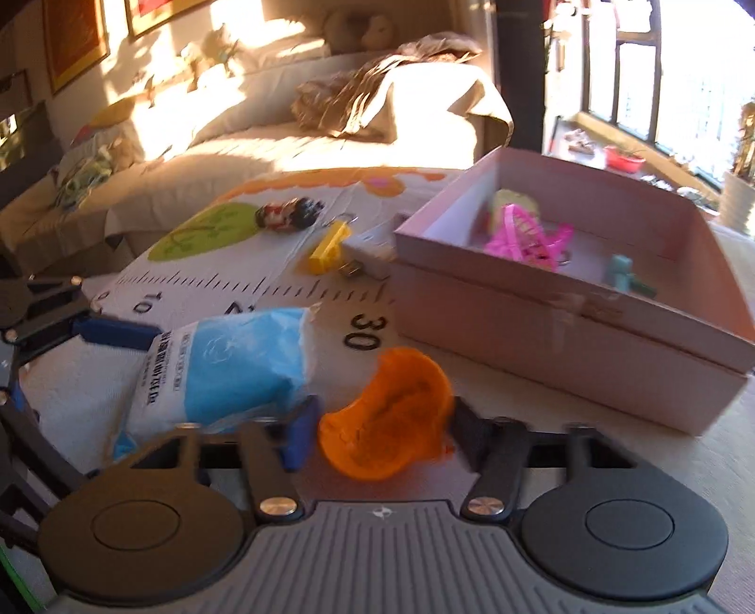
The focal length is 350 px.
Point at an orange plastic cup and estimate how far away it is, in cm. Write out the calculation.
Pixel: (394, 425)
Endpoints: (362, 393), (431, 459)
Span in pixels = √((431 − 362)² + (459 − 393)²) = 95 px
Real span ≈ 3.6 cm
Depth = focal length × real span / span in pixels = 350 × 3.6 / 95 = 13.3 cm
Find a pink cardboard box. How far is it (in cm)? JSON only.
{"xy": [672, 359], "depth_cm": 11.8}
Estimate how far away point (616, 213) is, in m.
0.25
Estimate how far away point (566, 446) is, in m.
0.08
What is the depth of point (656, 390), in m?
0.13
